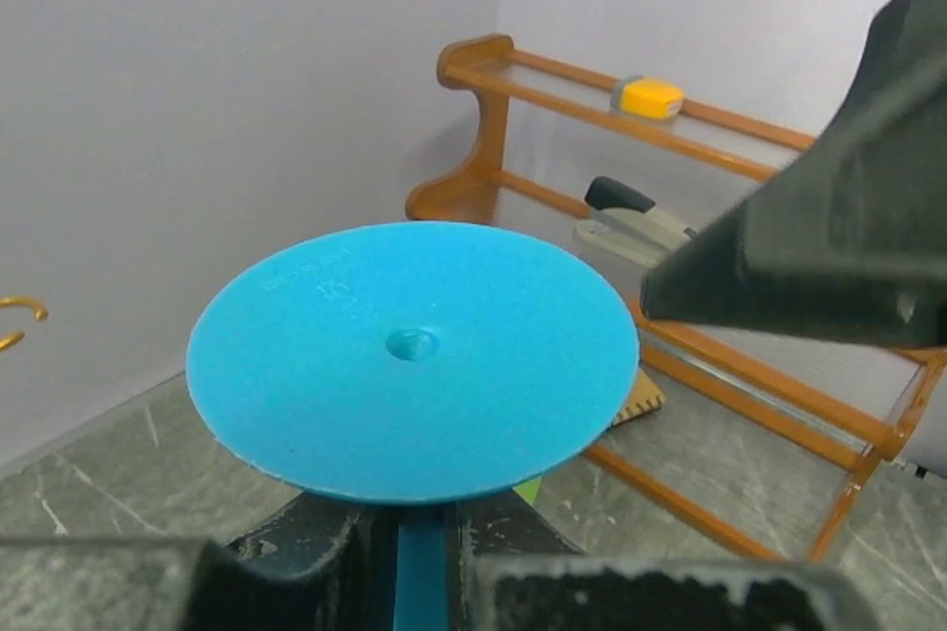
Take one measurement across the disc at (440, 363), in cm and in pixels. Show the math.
True size ≈ 7.1 cm
Edges: (186, 363), (635, 363)
Apparent size = 635 - 186 = 449 px
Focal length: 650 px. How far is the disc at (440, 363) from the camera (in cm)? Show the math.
Distance = focal length · true size / apparent size = 650 · 7.1 / 449 = 10.3 cm
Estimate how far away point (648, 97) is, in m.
0.545
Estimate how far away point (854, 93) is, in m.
0.181
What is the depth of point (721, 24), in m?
0.626
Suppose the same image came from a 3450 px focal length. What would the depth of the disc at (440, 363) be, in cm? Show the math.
Distance = focal length · true size / apparent size = 3450 · 7.1 / 449 = 54.6 cm
